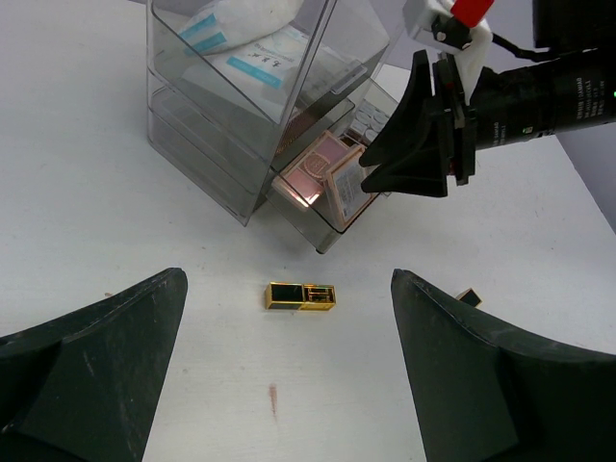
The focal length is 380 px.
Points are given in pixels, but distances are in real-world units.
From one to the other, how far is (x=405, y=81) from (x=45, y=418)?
0.782 meters

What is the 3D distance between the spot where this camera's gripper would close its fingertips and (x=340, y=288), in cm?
31.1

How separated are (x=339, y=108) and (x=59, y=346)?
0.444 meters

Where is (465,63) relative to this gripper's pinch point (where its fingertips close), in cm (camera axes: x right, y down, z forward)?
(11.9, -13.5, 10.8)

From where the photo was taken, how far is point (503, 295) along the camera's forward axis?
0.532 meters

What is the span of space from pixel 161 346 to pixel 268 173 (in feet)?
0.931

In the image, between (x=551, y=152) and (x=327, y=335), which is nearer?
(x=327, y=335)

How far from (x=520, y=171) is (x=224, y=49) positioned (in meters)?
0.601

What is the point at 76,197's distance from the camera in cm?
40.2

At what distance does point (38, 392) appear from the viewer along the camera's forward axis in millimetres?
68

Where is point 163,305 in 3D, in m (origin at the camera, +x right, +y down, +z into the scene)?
(-0.046, 0.024, 0.127)

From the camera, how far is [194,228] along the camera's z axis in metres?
0.430

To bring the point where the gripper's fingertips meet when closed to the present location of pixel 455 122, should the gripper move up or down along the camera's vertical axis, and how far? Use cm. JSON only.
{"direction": "up", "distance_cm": 10.1}

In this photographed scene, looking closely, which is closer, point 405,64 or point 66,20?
point 66,20

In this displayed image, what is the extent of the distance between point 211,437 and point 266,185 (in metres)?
0.250

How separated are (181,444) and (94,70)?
465mm

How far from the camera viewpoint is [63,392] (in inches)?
2.95

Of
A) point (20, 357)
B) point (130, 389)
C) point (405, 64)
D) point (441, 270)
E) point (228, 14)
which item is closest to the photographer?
point (20, 357)

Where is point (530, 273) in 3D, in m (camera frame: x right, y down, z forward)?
(0.353, 0.060, 0.575)

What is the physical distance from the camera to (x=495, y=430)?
0.234 ft

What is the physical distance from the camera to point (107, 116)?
46.6cm

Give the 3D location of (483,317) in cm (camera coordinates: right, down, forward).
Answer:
(4.6, 2.1, 9.4)

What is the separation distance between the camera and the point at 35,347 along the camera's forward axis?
0.071m

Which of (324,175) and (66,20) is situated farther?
(66,20)

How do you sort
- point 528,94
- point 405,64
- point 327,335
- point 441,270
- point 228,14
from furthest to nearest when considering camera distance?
point 405,64
point 441,270
point 327,335
point 228,14
point 528,94

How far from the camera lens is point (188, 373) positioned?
1.157 ft

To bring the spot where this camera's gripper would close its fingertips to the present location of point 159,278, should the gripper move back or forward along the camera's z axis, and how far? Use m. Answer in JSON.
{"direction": "back", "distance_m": 0.021}
